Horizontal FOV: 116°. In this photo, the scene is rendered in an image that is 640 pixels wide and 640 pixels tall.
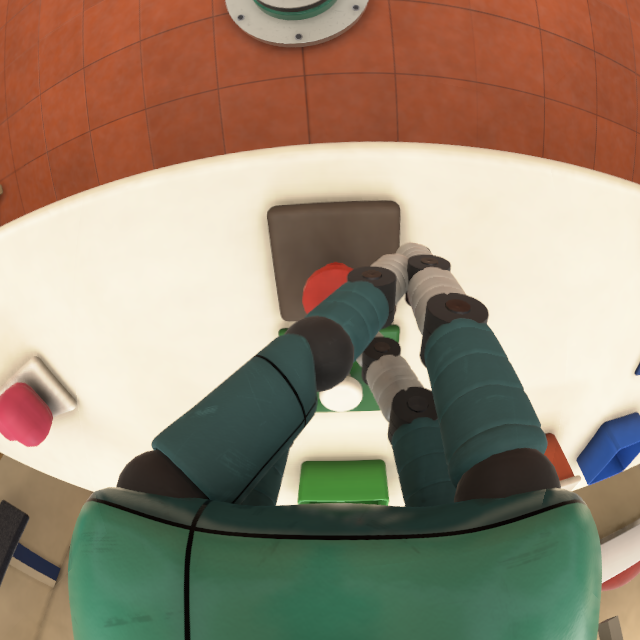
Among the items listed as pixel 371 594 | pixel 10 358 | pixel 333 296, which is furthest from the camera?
pixel 10 358

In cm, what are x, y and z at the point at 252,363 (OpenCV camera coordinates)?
(-1.4, 0.9, 6.4)

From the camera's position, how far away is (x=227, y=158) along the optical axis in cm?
18.2

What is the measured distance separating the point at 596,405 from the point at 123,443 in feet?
2.155

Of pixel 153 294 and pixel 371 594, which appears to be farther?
pixel 153 294

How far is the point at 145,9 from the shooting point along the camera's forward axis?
63.0 cm

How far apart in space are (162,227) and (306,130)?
3.036ft

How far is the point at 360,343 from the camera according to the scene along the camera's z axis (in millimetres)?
81

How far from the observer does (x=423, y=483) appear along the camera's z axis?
7.4 centimetres

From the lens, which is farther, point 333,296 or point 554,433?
point 554,433

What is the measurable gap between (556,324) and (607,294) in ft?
0.222

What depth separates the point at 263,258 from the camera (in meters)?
0.216

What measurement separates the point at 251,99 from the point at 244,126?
101mm

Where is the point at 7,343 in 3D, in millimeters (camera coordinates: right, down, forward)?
(-435, 33, 284)

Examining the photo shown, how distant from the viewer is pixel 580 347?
246 mm

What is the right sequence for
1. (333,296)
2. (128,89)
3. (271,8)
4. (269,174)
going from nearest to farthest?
(333,296) < (269,174) < (271,8) < (128,89)

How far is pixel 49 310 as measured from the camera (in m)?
0.250

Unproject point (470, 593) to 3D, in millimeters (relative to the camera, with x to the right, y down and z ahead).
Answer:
(15, 27, 21)

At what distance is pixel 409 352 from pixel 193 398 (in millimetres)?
216

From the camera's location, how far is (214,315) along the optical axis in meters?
0.244

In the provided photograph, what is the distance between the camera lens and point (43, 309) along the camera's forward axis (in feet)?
0.819

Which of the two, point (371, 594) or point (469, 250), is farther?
point (469, 250)

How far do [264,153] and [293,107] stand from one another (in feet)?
3.055
